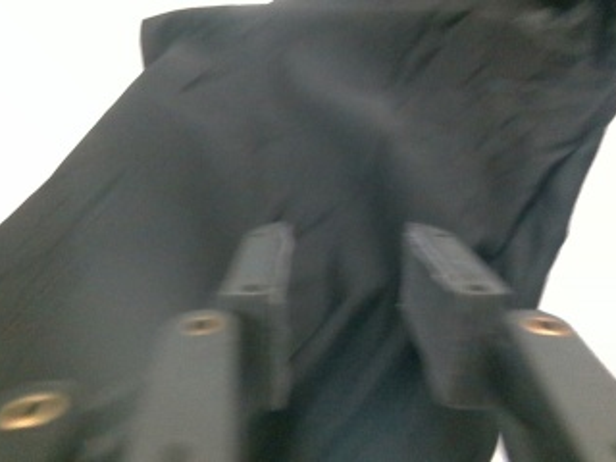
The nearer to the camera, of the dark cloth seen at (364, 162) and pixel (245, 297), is pixel (245, 297).
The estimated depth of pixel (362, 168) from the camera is 19 cm.
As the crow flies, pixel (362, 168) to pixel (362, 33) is 8 cm.
